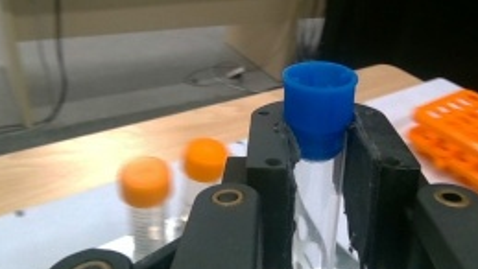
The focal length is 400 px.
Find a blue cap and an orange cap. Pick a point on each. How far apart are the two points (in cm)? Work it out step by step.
Blue cap: pixel (325, 122), depth ≈ 9.6 cm
Orange cap: pixel (144, 174), depth ≈ 16.6 cm
Gap in the image plane ≈ 6.8 cm
Depth gap = 16.6 - 9.6 = 7.0 cm
Straight-line distance = sqrt(gap in the image plane^2 + depth gap^2) = sqrt(6.8^2 + 7.0^2) = 9.8 cm
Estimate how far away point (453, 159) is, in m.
0.41
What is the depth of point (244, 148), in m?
0.40
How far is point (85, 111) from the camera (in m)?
1.60
